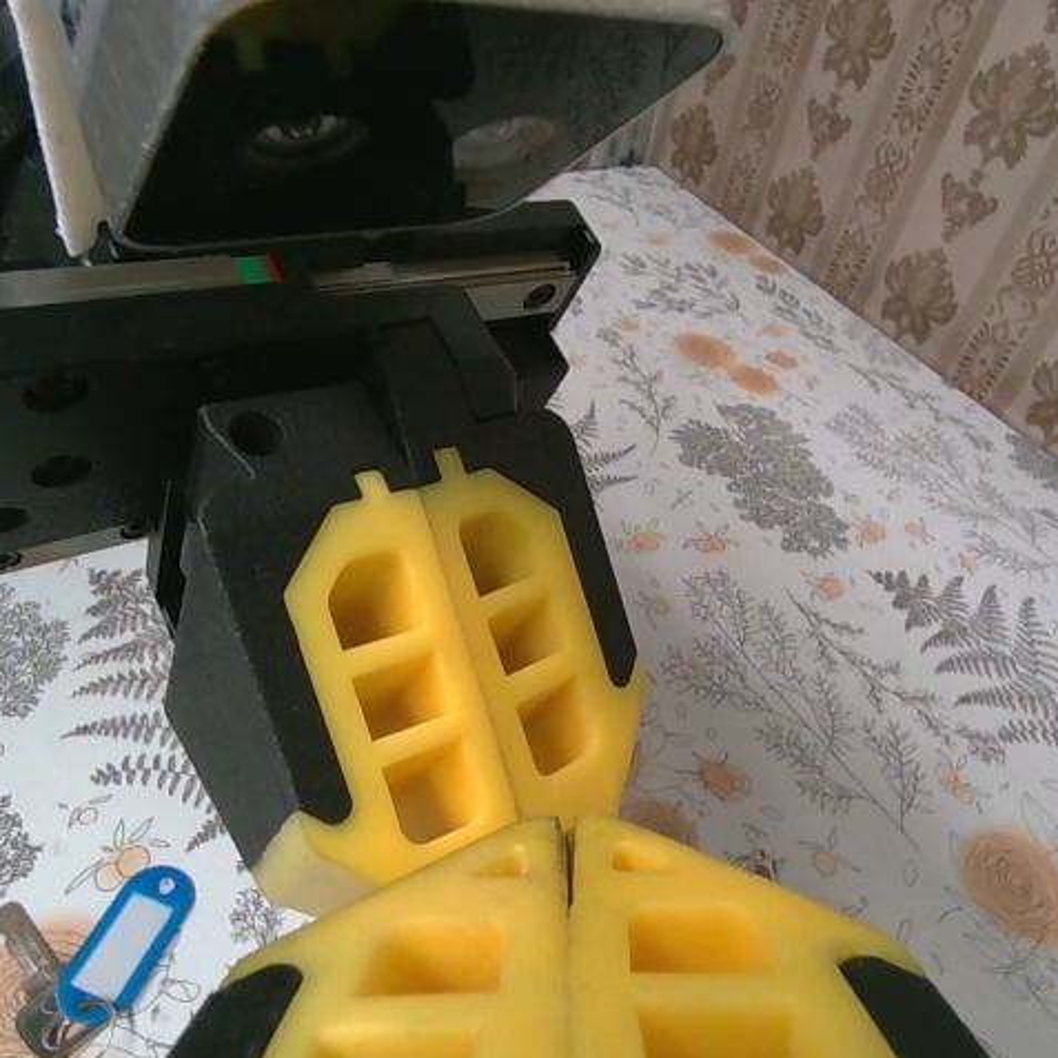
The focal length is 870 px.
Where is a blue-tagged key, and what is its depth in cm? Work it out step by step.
Pixel: (118, 959)
Endpoints: (98, 925), (156, 966)
Size in pixels = √((156 − 98)² + (966 − 925)²) = 71 px
Physical size ≈ 2.3 cm
Depth = focal length × physical size ÷ size in pixels = 870 × 2.3 ÷ 71 = 28.2 cm
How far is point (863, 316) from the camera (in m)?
0.697
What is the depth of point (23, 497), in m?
0.105
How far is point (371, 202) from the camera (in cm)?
9.6
